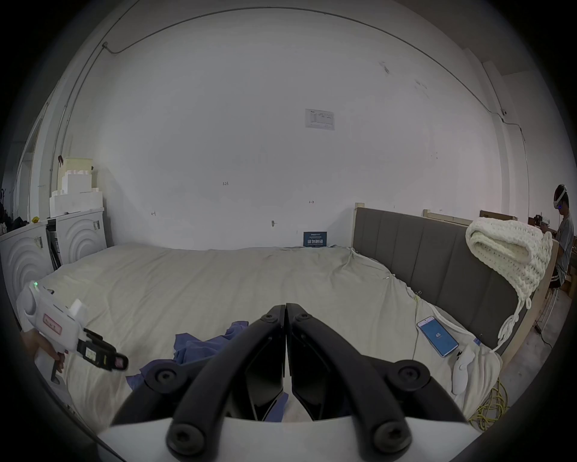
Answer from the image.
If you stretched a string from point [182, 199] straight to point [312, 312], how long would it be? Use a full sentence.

Going straight from point [182, 199] to point [312, 312] covers 1.164 meters.

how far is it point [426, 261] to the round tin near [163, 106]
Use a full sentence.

I don't see any round tin in this image.

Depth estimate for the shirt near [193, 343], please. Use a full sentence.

The range from the camera to the shirt near [193, 343] is 0.289 meters.

